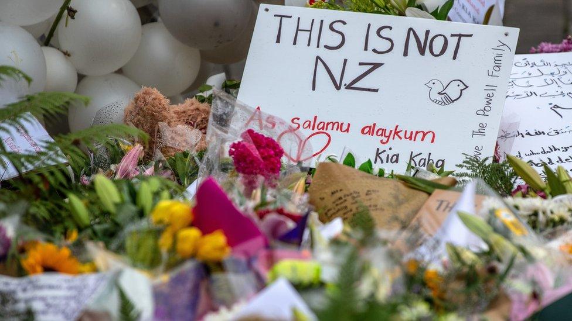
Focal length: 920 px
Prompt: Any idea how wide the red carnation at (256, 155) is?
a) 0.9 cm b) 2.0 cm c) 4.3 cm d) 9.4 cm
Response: d)

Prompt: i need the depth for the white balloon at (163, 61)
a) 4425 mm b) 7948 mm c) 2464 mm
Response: c)

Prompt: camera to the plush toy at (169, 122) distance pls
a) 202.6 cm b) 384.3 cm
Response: a)

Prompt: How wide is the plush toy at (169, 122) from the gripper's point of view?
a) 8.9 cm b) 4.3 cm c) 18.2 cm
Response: c)

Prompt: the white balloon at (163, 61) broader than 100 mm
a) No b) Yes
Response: b)

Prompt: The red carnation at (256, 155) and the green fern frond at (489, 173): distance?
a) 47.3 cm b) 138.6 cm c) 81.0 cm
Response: a)

